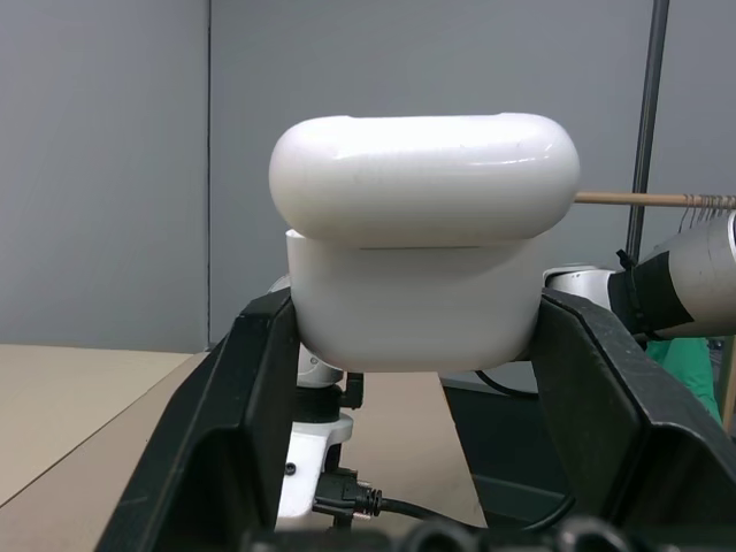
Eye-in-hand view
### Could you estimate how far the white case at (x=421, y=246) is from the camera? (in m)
0.080

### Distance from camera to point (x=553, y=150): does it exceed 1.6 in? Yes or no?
Yes.

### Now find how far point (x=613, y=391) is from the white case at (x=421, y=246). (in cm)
3.7

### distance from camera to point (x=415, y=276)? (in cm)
8.6

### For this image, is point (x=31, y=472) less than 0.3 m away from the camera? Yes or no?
No.

